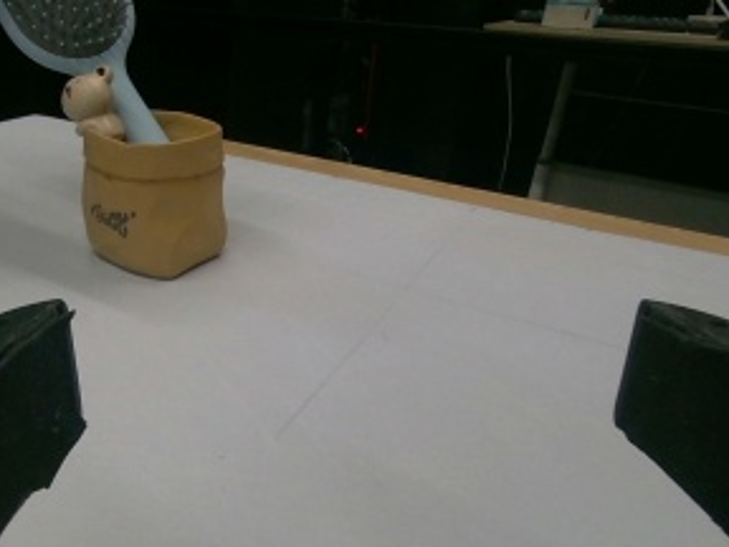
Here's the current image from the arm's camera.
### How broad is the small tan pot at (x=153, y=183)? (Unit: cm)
7.8 centimetres

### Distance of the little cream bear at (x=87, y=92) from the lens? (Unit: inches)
11.2 inches

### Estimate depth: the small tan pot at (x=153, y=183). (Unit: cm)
28.1 centimetres

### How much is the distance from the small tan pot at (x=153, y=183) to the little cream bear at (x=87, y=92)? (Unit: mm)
60 millimetres

